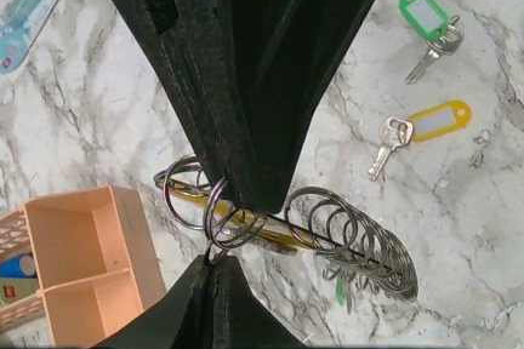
Straight-line range from the fingertips to the yellow-tagged key at (453, 115): 11 inches.
With the gripper as reference, the green-tagged key at (420, 7) sits to the right.
Only counting the approach direction, the green-tagged key at (420, 7) is forward of the fingertip plane by 11 inches.
